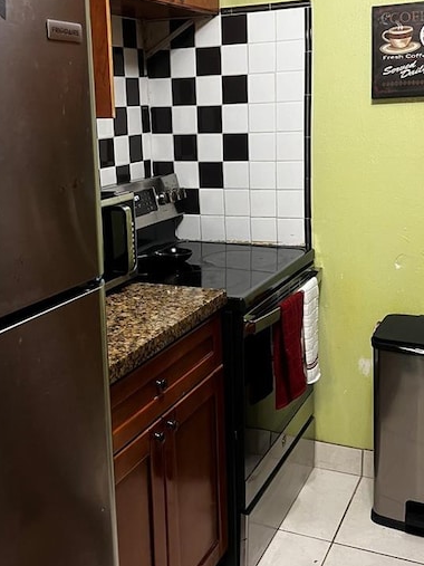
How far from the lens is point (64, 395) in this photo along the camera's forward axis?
117 cm

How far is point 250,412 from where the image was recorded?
2.18 meters

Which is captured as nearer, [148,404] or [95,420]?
[95,420]

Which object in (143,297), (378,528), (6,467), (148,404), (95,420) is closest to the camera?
(6,467)

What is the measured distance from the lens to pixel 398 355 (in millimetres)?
2388

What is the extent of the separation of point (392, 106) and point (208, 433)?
4.37 feet

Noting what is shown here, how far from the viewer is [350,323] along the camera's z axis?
276 centimetres

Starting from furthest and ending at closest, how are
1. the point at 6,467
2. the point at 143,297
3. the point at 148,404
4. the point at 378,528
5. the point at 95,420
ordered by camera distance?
the point at 378,528, the point at 143,297, the point at 148,404, the point at 95,420, the point at 6,467

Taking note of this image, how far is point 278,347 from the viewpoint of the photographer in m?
2.34

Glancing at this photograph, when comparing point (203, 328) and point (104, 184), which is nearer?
point (203, 328)

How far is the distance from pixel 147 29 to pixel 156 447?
1.74 meters

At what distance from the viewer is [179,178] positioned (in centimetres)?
285

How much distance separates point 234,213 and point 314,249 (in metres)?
0.35

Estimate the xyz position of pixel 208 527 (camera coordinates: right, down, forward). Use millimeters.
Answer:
(-13, 715, 2099)

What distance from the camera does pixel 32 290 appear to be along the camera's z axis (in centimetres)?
107

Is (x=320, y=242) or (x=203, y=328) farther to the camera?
(x=320, y=242)

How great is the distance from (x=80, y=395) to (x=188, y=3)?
1663 mm

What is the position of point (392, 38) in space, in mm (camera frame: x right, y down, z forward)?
(638, -865, 2406)

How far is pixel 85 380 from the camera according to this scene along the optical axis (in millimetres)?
1223

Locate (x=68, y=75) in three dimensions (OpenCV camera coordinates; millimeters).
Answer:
(-232, -335, 1090)

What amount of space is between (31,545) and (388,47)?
2017mm

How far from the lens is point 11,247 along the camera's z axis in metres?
1.01

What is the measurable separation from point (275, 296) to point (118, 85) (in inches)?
40.1
